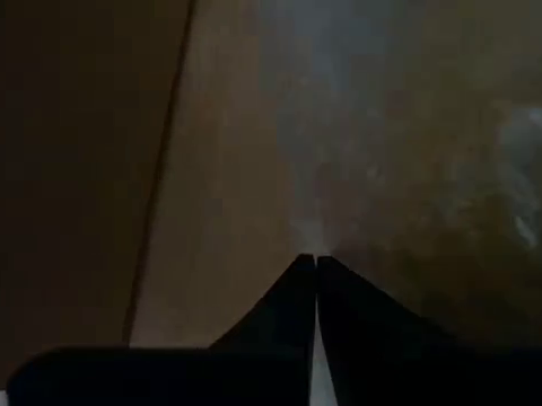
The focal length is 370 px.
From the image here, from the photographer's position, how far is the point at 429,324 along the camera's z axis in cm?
6.5

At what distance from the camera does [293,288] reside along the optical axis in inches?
3.15

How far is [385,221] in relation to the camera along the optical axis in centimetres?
12.9

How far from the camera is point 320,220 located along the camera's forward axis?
139 mm

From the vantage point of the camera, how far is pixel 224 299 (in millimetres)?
155

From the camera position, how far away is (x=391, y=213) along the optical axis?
0.421 feet

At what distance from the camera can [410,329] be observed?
0.202ft

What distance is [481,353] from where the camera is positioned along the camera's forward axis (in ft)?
0.111

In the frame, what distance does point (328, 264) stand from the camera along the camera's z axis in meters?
0.097
